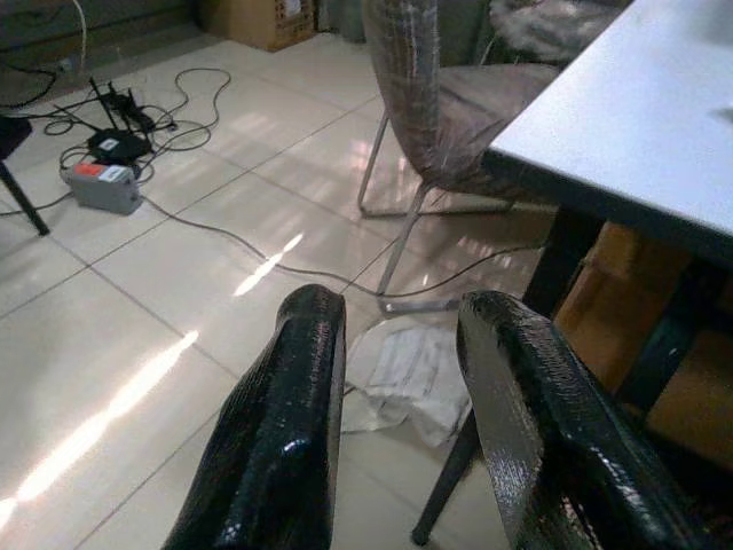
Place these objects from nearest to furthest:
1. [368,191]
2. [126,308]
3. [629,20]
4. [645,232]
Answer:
[645,232] → [629,20] → [126,308] → [368,191]

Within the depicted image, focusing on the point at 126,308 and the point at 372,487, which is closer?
the point at 372,487

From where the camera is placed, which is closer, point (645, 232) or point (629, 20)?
point (645, 232)

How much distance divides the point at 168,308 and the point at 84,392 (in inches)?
9.27

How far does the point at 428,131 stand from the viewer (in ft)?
2.459

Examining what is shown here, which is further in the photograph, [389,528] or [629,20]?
[389,528]

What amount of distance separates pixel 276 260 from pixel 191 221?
28.9cm

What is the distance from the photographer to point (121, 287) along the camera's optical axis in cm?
109.8

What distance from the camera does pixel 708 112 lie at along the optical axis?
0.329m

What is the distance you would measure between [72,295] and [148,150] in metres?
0.585

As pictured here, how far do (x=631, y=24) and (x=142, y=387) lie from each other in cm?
97.4

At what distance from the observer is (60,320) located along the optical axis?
3.386ft

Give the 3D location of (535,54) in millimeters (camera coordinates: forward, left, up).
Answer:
(1282, -459, 610)

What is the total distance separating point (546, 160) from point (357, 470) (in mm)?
722

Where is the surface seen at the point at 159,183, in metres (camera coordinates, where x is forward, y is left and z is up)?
(1.368, 0.622, 0.268)

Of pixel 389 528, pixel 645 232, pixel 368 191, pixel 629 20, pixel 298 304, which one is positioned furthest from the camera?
pixel 368 191

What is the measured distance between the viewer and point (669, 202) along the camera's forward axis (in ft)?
0.827

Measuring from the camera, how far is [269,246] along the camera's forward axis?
120.0 centimetres

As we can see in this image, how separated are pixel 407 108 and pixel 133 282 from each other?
0.783 meters

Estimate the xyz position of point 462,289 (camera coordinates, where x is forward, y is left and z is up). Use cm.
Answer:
(113.2, -22.4, -3.7)

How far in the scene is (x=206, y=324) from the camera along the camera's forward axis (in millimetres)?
1029

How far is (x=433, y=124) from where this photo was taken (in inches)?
29.33

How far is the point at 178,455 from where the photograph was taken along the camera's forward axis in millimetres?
838
